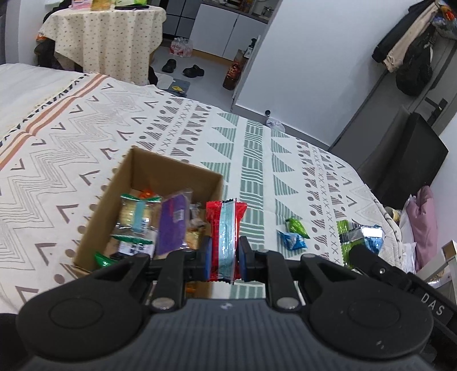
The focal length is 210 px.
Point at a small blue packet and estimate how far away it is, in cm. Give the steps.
Location: (292, 240)
Edge pixels: (291, 251), (293, 232)
Span in pixels = √((293 - 291)² + (251 - 232)²) = 19 px
True span ≈ 3.7 cm
Depth = focal length × true span / span in pixels = 210 × 3.7 / 19 = 40.9 cm
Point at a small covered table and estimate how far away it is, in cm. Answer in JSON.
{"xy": [106, 34], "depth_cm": 54.9}
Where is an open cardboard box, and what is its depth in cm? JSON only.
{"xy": [120, 183], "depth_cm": 28.7}
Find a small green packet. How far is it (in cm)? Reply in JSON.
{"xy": [297, 226], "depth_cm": 40.4}
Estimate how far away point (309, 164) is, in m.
0.612
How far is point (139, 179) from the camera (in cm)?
34.0
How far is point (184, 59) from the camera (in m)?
2.072
